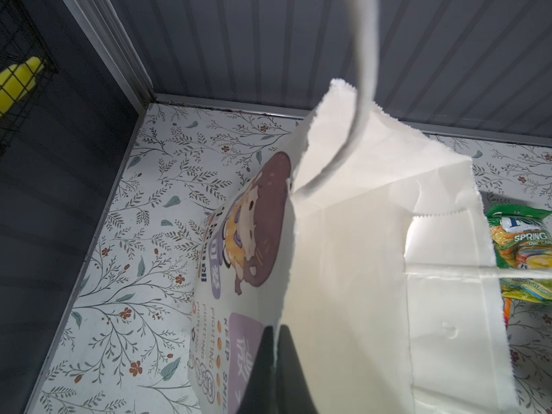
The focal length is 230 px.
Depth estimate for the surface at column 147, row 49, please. 45.5 cm
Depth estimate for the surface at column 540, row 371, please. 35.5 cm
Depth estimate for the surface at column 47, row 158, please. 34.1 cm
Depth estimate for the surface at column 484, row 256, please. 17.4 cm
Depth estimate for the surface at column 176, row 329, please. 35.9 cm
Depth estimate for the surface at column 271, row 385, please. 6.5 cm
